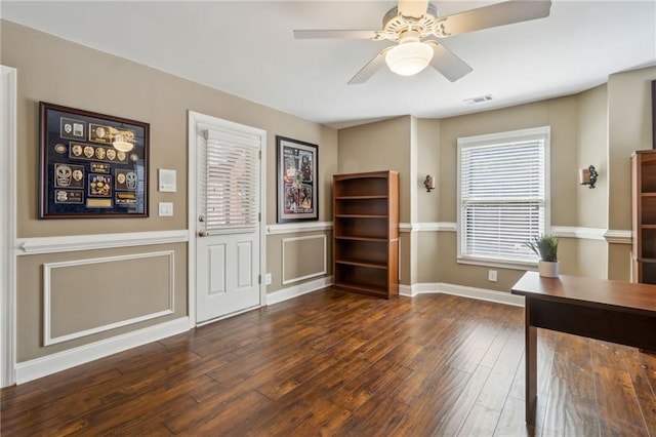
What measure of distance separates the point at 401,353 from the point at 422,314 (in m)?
1.08

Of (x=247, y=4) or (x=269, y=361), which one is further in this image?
(x=269, y=361)

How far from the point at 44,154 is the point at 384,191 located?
369 cm

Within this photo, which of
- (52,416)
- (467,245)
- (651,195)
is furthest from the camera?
(467,245)

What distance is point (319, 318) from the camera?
345 centimetres

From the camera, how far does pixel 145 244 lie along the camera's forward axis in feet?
9.27

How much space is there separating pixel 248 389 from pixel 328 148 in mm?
3722

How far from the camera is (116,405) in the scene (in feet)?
6.34

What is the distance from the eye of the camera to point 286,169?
168 inches

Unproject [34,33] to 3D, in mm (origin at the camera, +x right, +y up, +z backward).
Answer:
(-2173, 1369, -2252)

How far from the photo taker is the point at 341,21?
216 centimetres

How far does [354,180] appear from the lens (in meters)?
4.85

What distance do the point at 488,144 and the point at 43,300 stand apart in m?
4.91

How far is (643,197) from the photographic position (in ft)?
9.05

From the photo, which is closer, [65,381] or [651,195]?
[65,381]

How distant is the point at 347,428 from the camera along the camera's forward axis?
1717 mm

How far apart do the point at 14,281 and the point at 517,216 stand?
16.4ft

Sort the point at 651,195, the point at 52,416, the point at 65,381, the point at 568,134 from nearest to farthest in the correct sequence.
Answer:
the point at 52,416 < the point at 65,381 < the point at 651,195 < the point at 568,134

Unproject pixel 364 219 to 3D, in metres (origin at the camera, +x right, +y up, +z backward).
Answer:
(0.57, -0.01, -4.75)

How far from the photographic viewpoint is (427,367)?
2377 mm

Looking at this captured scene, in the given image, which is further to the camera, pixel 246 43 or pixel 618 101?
pixel 618 101

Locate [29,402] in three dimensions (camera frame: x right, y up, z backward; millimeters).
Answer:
(-1925, -1185, -1961)

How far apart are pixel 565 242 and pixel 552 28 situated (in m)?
2.50
